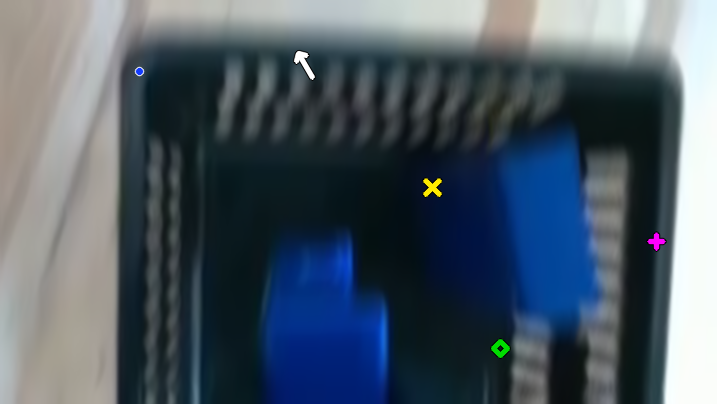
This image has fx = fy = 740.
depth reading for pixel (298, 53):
141mm
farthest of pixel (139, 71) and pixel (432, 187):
Pixel (432, 187)
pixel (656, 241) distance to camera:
159mm
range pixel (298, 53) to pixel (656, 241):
83mm
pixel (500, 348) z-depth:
204mm
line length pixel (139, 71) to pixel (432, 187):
78mm
